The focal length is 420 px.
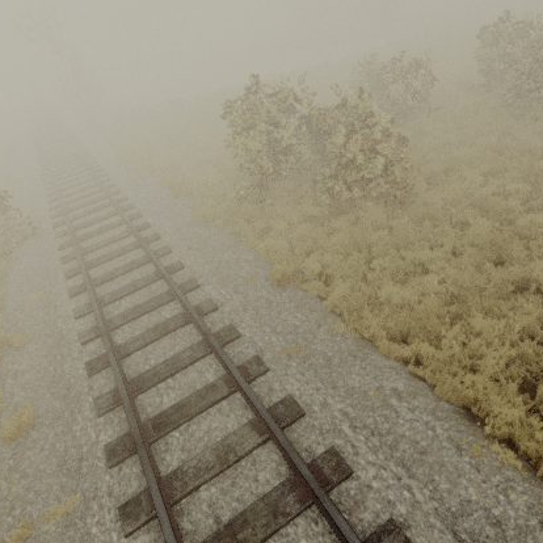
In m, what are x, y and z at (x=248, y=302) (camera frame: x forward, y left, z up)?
(8.43, 0.43, -0.59)

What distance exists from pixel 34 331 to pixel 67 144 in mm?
19716

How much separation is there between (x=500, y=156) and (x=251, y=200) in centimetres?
740

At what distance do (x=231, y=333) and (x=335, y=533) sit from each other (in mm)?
3670

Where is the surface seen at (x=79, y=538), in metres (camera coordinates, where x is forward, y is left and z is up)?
(5.35, 2.27, -3.17)

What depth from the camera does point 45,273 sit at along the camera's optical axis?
11646mm

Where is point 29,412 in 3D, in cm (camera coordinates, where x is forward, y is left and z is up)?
(712, 386, -224)

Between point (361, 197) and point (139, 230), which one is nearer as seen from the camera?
point (361, 197)

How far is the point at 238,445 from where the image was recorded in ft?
18.4

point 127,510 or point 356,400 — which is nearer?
point 127,510

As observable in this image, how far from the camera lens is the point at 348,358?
6.59 m

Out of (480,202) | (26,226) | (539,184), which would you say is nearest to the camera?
(480,202)

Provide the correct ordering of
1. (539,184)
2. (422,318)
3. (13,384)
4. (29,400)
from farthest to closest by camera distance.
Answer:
1. (539,184)
2. (13,384)
3. (29,400)
4. (422,318)

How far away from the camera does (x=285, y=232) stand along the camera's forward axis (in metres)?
11.0

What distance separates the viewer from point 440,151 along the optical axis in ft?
42.6

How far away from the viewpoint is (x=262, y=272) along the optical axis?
9276 mm

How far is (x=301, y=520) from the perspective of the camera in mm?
4703

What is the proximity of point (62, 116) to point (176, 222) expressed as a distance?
31686 mm

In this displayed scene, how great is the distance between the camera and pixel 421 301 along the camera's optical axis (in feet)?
25.1

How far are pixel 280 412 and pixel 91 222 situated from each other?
10301 millimetres

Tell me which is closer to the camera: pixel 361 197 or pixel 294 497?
pixel 294 497
